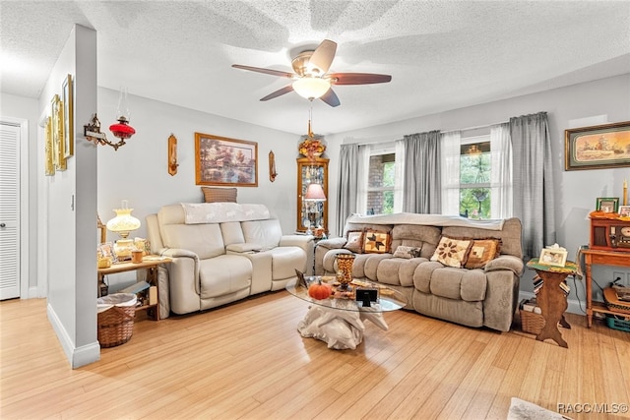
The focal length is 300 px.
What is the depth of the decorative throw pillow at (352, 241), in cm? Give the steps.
Edge pixels: (353, 230), (353, 252)
Physical size ≈ 30.9 cm
Size in pixels = 252 - 230 = 22 px
Depth = focal length * physical size / size in pixels = 300 * 30.9 / 22 = 421.4 cm
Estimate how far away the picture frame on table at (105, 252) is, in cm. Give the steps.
Edge pixels: (107, 242), (112, 263)
Physical size ≈ 20.5 cm
Size in pixels = sqrt((112 - 107)^2 + (263 - 242)^2) = 22 px
Depth = focal length * physical size / size in pixels = 300 * 20.5 / 22 = 279.5 cm
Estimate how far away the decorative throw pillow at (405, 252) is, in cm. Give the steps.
Edge pixels: (394, 251), (420, 254)
Physical size ≈ 32.6 cm
Size in pixels = sqrt((420 - 394)^2 + (254 - 251)^2) = 26 px
Depth = focal length * physical size / size in pixels = 300 * 32.6 / 26 = 376.2 cm
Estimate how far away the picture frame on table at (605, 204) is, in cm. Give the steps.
Edge pixels: (595, 204), (619, 205)
Physical size ≈ 23.1 cm
Size in pixels = sqrt((619 - 595)^2 + (205 - 204)^2) = 24 px
Depth = focal length * physical size / size in pixels = 300 * 23.1 / 24 = 288.8 cm
